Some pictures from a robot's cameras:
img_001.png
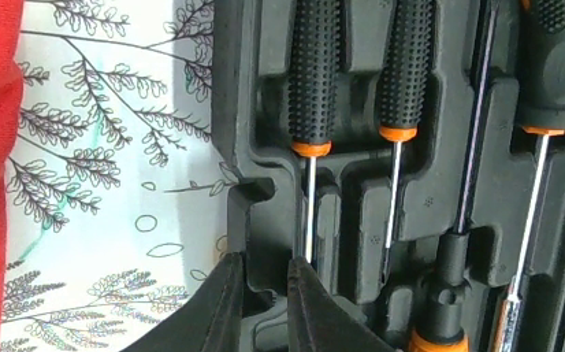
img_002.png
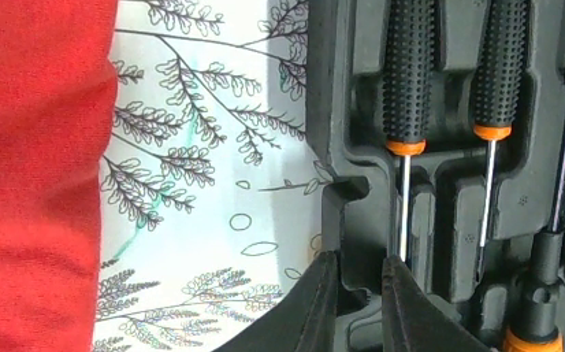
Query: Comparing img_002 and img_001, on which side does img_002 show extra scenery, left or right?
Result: Left.
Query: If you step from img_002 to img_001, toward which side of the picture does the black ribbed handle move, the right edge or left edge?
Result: Left edge.
